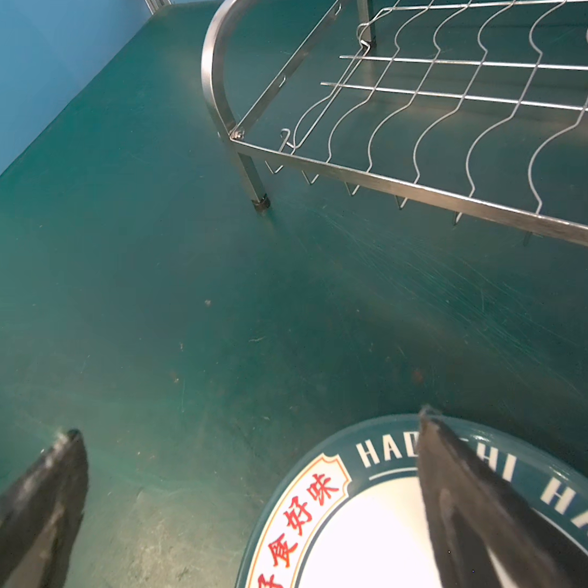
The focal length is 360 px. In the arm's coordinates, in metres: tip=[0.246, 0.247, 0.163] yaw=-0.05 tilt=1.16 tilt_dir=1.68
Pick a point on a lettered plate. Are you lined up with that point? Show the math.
Lettered plate: pixel (341, 531)
Where the gripper would land, going straight down: (334, 509)
Gap right in the image ≈ 0.001 m
Gap up in the image ≈ -0.009 m
Image right, in the arm's axes = (cos(yaw), sin(yaw)) = (cos(-0.05), sin(-0.05)) = (0.999, -0.050)
Image up, in the arm's axes = (-sin(yaw), cos(yaw)) = (0.050, 0.999)
Move = gap right × image right + gap up × image up = 0.001 × (0.999, -0.050) + (-0.009) × (0.050, 0.999) = (0.001, -0.009) m
Goal = tip + move = (0.246, 0.247) + (0.001, -0.009) = (0.247, 0.238) m
Length of the move = √(0.001² + (-0.009)²) = 0.009 m
Lined up (within 0.02 m)? 0.009 < 0.02, so yes
